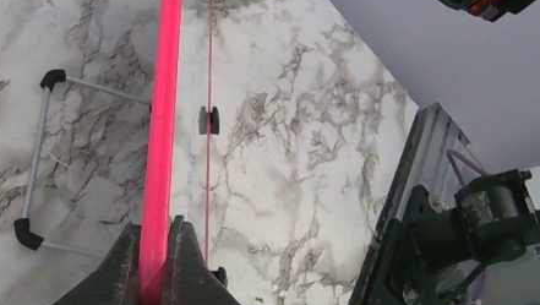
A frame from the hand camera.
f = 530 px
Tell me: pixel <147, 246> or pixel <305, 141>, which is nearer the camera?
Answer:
Pixel <147, 246>
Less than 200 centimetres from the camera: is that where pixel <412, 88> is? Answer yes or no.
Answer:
Yes
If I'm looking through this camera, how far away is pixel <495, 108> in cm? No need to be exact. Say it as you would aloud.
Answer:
Ninety centimetres
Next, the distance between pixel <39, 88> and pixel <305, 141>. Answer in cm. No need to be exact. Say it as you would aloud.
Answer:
Thirty-three centimetres
